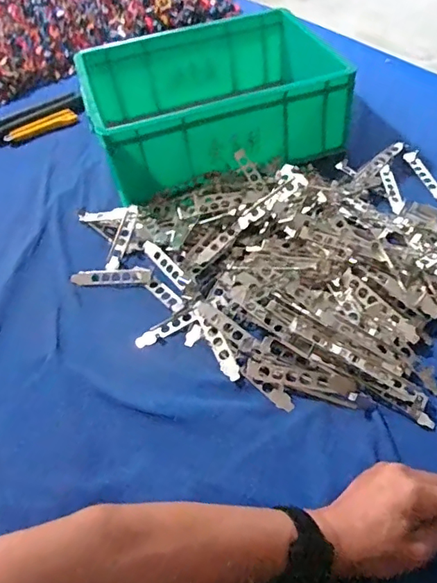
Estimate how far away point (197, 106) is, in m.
0.796
